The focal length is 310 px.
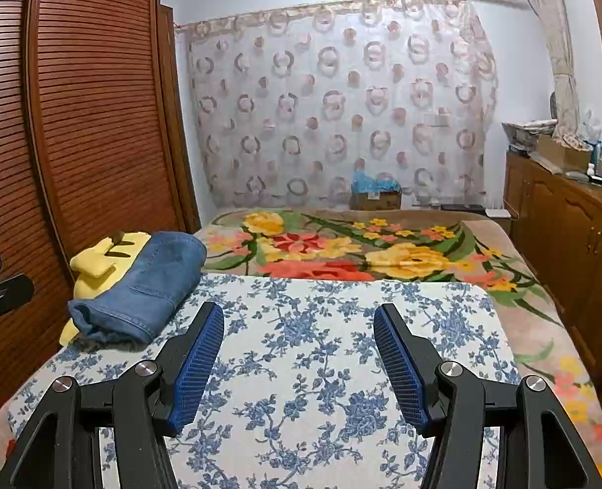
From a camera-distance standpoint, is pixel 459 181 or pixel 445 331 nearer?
pixel 445 331

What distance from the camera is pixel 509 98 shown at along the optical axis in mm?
1635

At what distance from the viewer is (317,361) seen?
43.2 cm

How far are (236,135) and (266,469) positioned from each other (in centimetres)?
225.2

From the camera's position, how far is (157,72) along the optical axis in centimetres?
102.1

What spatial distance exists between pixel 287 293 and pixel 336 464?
0.352 m

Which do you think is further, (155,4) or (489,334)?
(155,4)

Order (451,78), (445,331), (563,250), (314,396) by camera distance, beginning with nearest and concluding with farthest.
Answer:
1. (314,396)
2. (445,331)
3. (563,250)
4. (451,78)

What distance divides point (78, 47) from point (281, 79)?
1.525 metres

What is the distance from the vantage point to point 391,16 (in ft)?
5.180

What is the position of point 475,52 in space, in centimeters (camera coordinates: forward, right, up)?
(155.2, 119.2, 128.7)

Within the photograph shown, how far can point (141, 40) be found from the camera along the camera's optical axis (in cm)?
89.3

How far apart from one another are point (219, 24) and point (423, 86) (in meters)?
1.536

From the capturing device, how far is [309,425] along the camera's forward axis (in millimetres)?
333

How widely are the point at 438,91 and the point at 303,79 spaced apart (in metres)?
0.938

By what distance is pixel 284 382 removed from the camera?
1.313 ft

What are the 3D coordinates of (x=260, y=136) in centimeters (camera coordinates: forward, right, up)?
(217.0, -29.7, 79.5)

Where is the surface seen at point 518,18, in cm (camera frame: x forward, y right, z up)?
(132.5, 157.0, 159.1)

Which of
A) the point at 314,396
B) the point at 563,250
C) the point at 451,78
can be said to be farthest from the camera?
the point at 451,78

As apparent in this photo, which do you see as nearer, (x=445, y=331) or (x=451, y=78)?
(x=445, y=331)

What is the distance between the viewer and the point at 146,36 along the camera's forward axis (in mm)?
913

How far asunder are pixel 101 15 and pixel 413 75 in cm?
183.5

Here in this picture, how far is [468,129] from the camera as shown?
182.9 cm
